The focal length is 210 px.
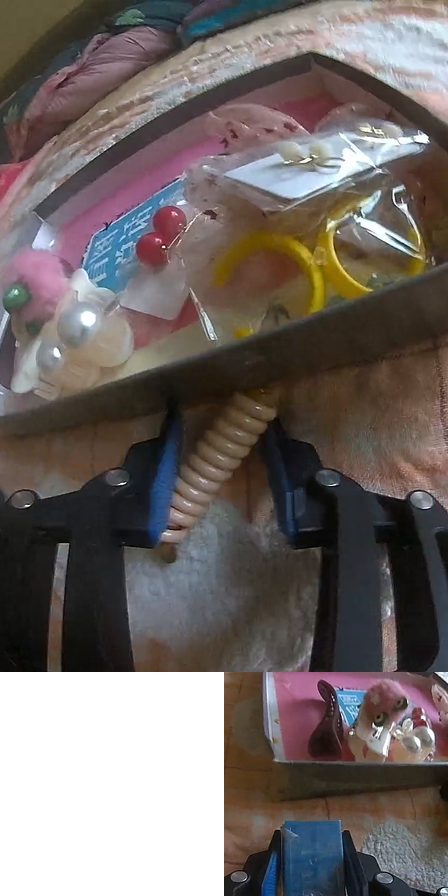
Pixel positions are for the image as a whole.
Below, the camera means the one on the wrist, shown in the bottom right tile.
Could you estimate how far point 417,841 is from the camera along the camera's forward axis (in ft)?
0.515

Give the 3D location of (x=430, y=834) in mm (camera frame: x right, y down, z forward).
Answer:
(81, 41, 165)

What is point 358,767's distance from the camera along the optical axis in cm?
13.2

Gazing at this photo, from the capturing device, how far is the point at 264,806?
0.137 m

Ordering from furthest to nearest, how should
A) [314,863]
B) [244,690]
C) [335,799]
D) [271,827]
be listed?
1. [244,690]
2. [335,799]
3. [271,827]
4. [314,863]

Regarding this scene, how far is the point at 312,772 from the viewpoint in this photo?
12.6 centimetres

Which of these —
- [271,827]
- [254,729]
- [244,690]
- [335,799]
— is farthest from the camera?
[244,690]

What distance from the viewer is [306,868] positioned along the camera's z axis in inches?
3.59

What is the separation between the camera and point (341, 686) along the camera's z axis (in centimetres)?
26.4

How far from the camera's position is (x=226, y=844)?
0.377 feet

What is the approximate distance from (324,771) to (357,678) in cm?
22.4

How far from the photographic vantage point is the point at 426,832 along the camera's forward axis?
16.5 centimetres

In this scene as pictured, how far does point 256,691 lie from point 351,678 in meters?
0.141

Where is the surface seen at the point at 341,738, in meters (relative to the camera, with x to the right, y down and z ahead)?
(0.005, -0.035, 0.162)

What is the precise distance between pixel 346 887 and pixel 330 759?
10.0cm

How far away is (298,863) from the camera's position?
0.301 feet

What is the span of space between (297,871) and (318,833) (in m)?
0.020

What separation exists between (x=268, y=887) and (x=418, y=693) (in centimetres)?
35.3

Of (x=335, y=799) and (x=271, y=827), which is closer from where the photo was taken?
(x=271, y=827)

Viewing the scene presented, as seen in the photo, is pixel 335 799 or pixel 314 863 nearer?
pixel 314 863

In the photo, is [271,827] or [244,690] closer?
[271,827]

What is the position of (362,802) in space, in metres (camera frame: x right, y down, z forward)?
(0.021, 0.014, 0.161)

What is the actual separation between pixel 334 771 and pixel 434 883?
0.376 ft
